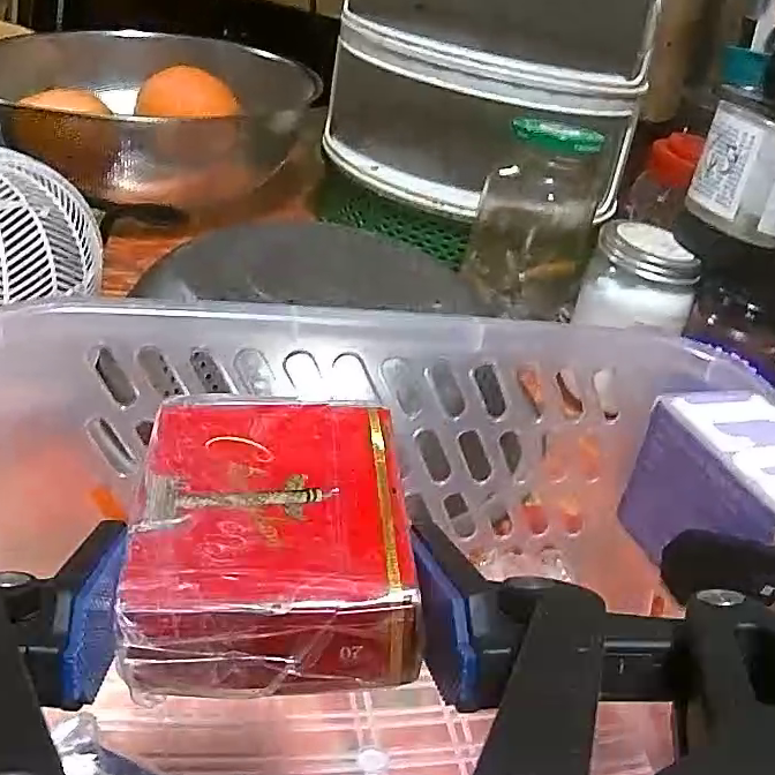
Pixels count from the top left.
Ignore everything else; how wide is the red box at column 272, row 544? The width of the red box at column 272, row 544 is 1.8 in.
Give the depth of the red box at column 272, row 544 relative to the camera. The camera is separated from the red box at column 272, row 544 by 5.5 in.
